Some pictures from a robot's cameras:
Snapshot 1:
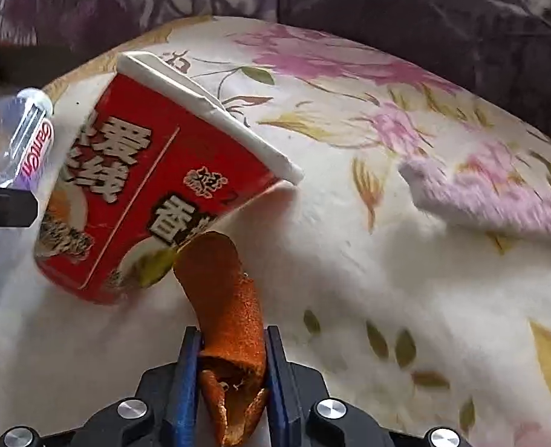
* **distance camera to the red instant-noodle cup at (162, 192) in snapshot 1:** 4.6 in.
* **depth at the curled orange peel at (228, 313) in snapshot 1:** 4.5 in.
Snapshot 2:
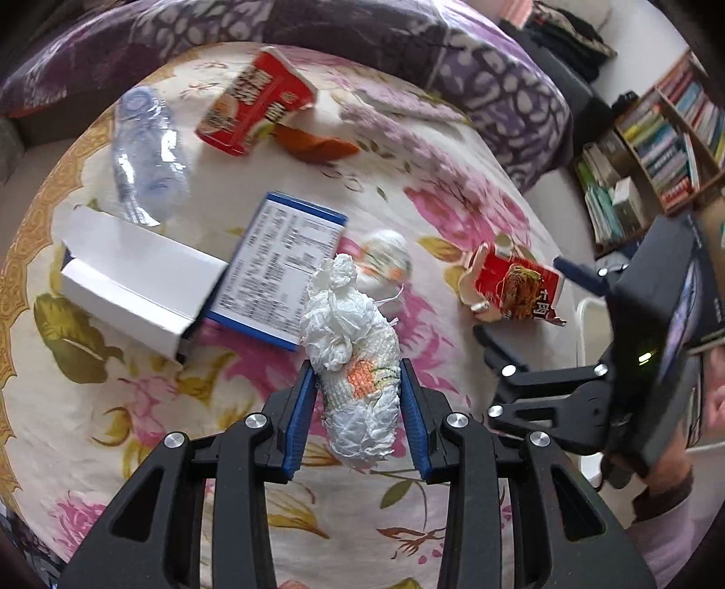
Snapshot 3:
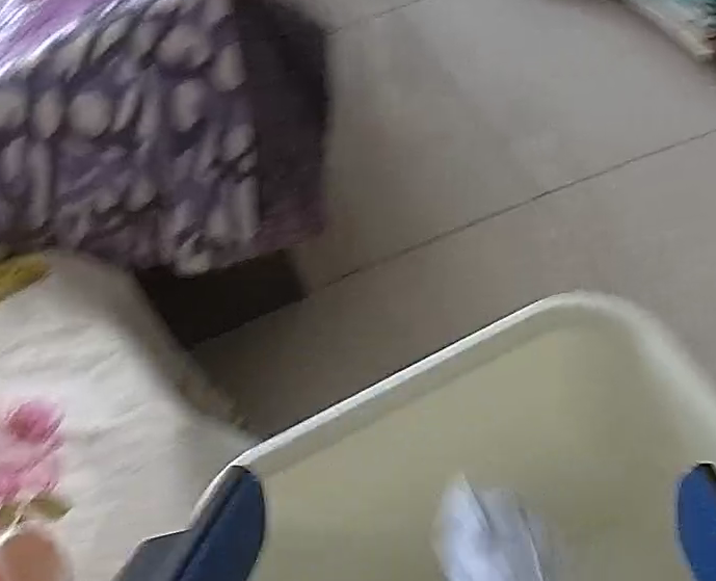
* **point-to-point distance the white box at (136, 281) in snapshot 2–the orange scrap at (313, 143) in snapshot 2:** 6.4 in.
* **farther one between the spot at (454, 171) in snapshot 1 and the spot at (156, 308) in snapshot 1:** The spot at (454, 171) in snapshot 1.
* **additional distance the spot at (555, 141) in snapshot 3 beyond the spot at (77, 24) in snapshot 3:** 10.8 in.
